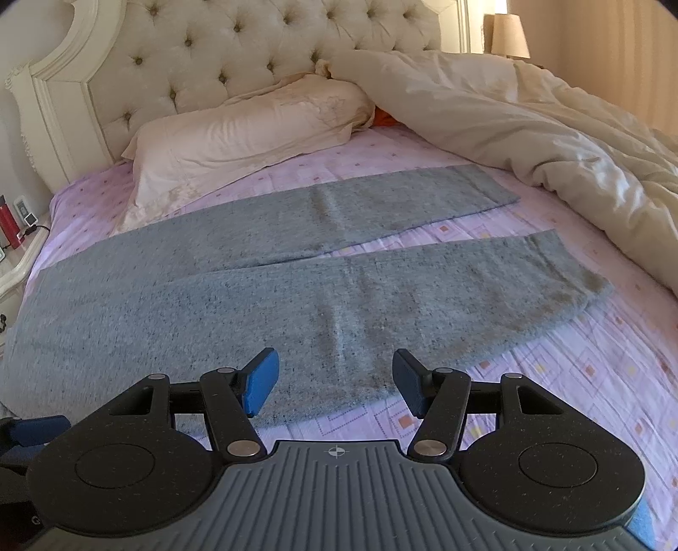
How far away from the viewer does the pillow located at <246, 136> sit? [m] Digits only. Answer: 0.587
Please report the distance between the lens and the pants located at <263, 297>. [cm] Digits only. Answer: 31.5
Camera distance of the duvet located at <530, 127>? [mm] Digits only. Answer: 435
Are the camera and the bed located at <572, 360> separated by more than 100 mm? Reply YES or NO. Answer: YES
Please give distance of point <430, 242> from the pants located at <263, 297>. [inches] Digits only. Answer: 7.8
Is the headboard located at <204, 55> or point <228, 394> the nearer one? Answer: point <228, 394>
